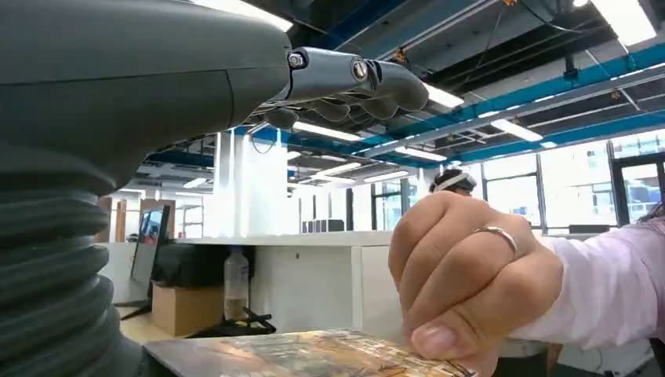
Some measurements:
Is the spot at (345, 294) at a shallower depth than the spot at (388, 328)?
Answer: No.
